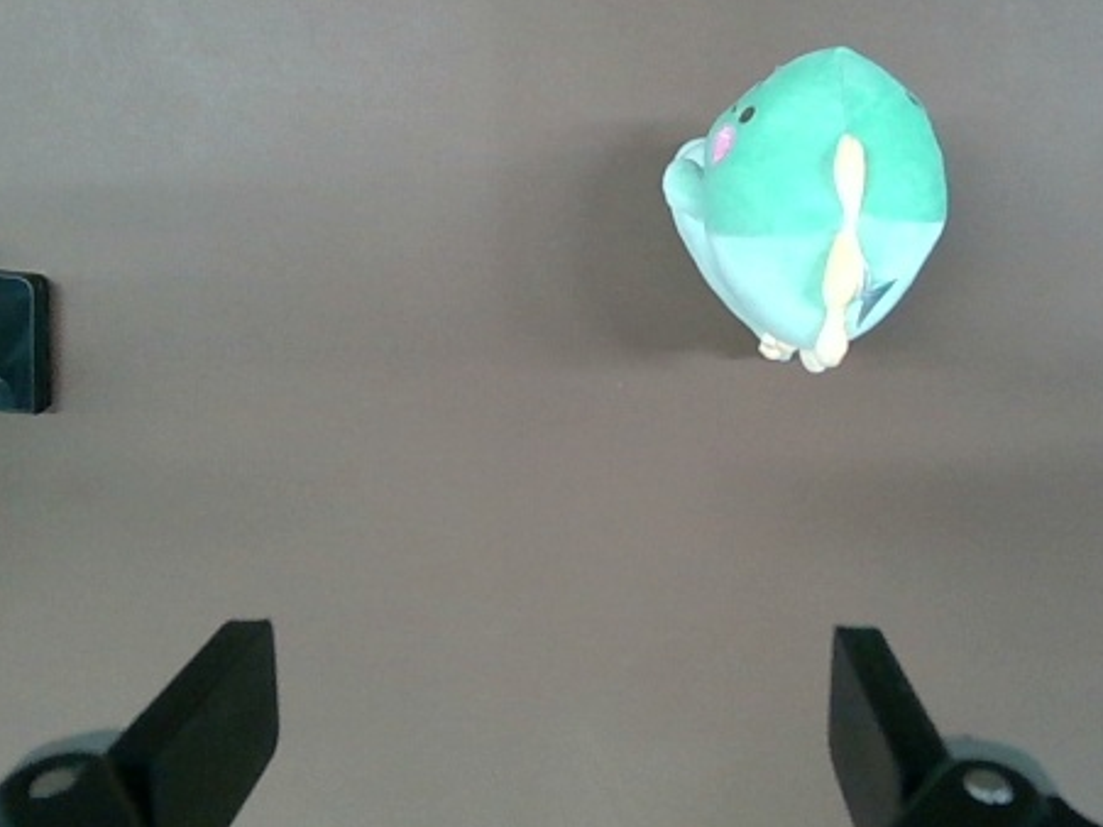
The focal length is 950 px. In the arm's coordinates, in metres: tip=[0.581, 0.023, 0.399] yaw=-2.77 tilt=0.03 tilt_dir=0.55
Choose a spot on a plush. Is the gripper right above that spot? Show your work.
Plush: pixel (805, 201)
Going straight down, the gripper lands at: (620, 323)
Offset right in the image ≈ 0.081 m
Offset up in the image ≈ 0.073 m
Image right, in the arm's axes = (cos(yaw), sin(yaw)) = (cos(-2.77), sin(-2.77)) = (-0.932, -0.363)
Image up, in the arm's axes = (-sin(yaw), cos(yaw)) = (0.363, -0.932)
Move = offset right × image right + offset up × image up = 0.081 × (-0.932, -0.363) + 0.073 × (0.363, -0.932) = (-0.049, -0.097) m
Goal = tip + move = (0.581, 0.023) + (-0.049, -0.097) = (0.532, -0.074) m
Length of the move = √((-0.049)² + (-0.097)²) = 0.109 m
Lined up (within 0.02 m)? 0.109 ≥ 0.02, so no
